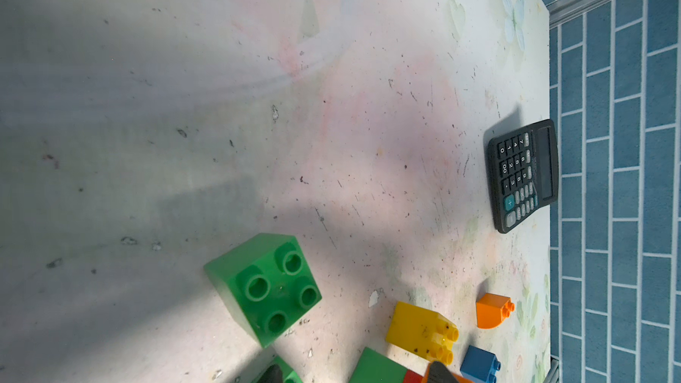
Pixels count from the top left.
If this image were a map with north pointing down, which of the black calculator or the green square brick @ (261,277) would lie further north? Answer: The green square brick
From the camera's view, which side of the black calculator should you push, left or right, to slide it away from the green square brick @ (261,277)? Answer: Left
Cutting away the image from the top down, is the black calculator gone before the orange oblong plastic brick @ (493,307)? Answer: Yes
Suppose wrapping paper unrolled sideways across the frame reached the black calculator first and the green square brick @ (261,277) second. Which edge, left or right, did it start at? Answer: Right
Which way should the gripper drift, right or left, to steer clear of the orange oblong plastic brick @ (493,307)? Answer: Left
